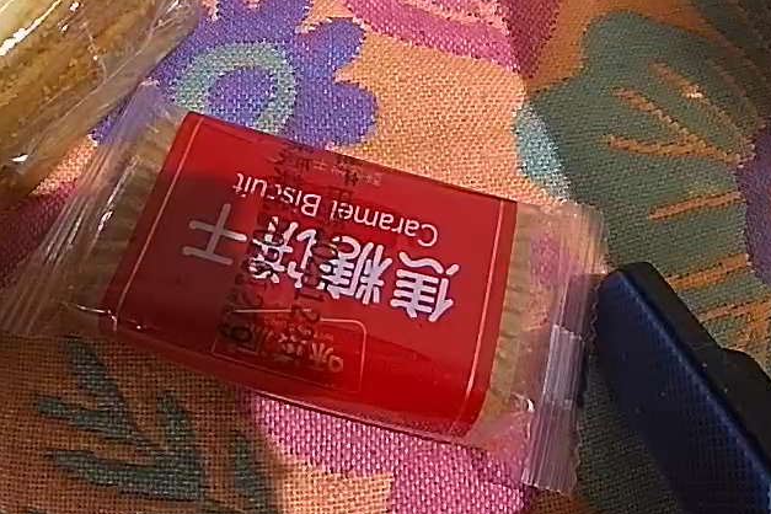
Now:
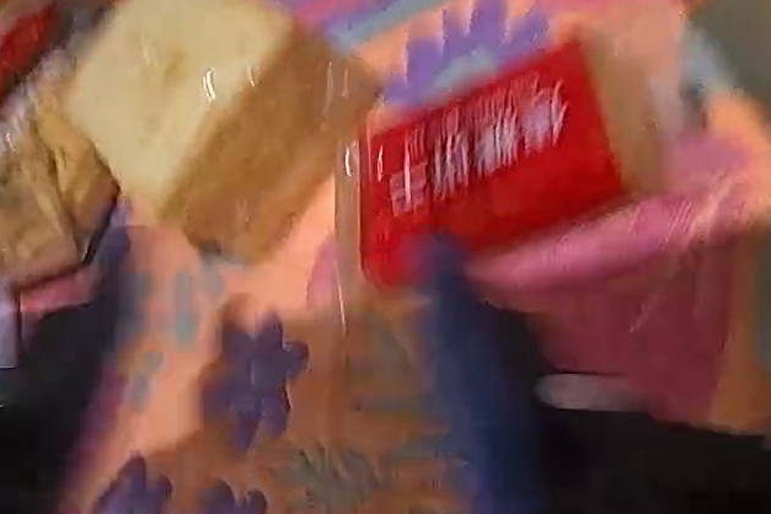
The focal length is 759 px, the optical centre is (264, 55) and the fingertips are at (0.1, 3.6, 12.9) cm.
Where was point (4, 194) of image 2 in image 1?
out of view
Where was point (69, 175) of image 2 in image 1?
out of view
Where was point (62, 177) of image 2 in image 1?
out of view
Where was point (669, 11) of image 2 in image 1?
[505, 83]
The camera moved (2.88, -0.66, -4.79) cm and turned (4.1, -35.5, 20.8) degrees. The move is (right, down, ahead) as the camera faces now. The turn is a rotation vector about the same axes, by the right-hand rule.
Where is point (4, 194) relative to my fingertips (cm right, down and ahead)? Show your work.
Match in image 1: out of view, so can't triangulate
Estimated depth ~ 20.3 cm
Right of the camera ~ -7.3 cm
Down from the camera ~ 3.9 cm
Offset = (right, down, depth) - fingertips = (-7.3, 3.9, 20.3) - (0.1, 3.6, 12.9) = (-7.4, 0.3, 7.4) cm
Between the fingers? no
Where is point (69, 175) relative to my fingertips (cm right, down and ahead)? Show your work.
Match in image 1: out of view, so can't triangulate
Estimated depth ~ 20.8 cm
Right of the camera ~ -5.5 cm
Down from the camera ~ 3.4 cm
Offset = (right, down, depth) - fingertips = (-5.5, 3.4, 20.8) - (0.1, 3.6, 12.9) = (-5.6, -0.2, 7.9) cm
Between the fingers? no
